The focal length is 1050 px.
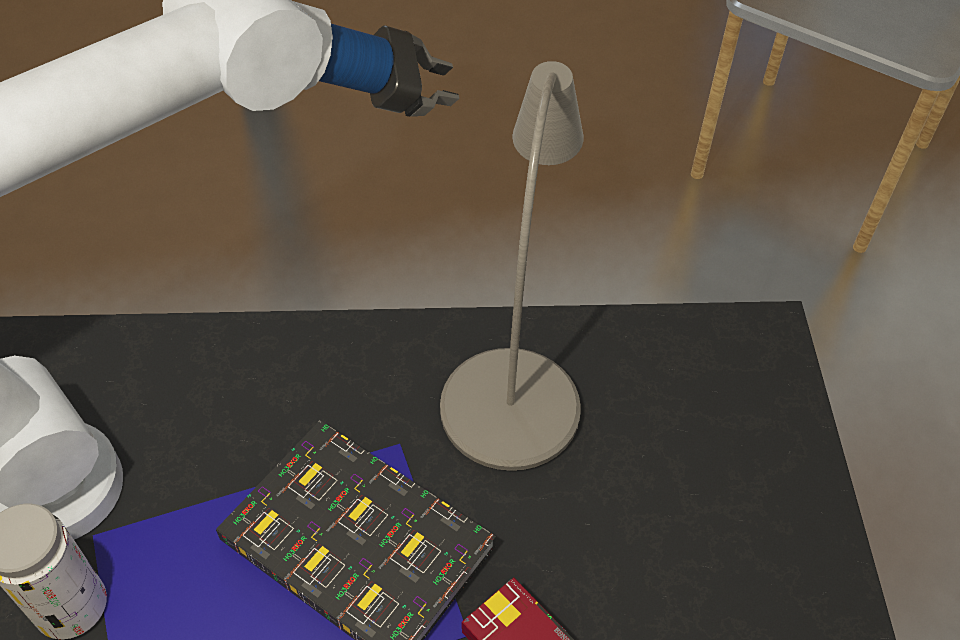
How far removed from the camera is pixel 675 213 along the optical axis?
2252 millimetres

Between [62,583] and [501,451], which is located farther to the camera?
[501,451]

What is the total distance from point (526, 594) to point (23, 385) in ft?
1.65

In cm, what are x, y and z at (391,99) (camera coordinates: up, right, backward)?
(21.5, -8.6, -102.1)

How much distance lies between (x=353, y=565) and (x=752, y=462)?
0.43 metres

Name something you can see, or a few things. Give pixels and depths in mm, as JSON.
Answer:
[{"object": "jar", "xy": [48, 573], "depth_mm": 892}]

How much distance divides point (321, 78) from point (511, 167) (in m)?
1.37

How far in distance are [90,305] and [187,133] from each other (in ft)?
1.67

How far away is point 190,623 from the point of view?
3.286 feet

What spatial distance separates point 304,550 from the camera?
3.359ft

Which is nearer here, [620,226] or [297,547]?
[297,547]

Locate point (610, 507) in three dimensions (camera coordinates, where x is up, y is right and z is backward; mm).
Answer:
(-194, 135, -1083)

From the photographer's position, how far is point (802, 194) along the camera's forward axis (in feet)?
7.52

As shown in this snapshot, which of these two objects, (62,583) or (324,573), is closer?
(62,583)

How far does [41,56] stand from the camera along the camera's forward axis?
254.4cm

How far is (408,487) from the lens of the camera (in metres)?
1.07

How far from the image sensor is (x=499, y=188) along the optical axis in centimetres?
229.2

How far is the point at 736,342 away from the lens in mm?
1213
